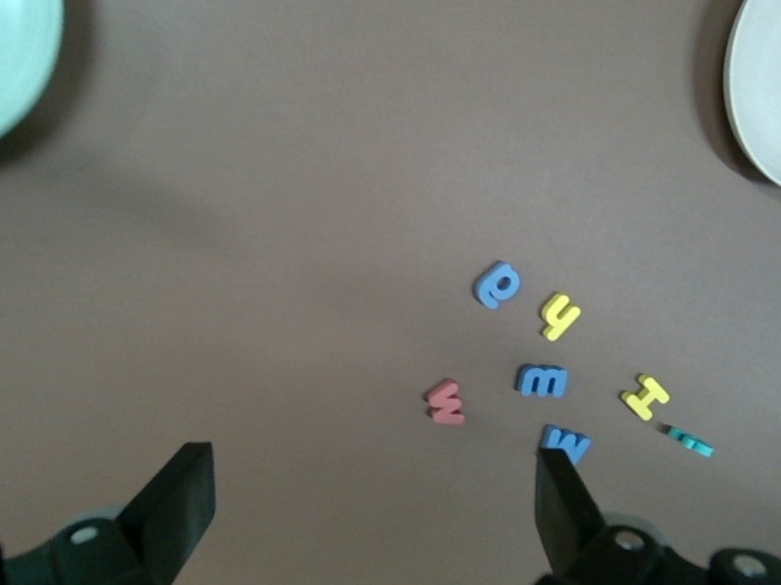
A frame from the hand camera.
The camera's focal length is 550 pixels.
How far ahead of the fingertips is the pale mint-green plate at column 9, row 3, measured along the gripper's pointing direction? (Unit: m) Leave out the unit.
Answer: 0.163
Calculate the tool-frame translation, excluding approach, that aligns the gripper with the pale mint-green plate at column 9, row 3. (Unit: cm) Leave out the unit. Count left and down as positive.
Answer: (21.9, -19.9)
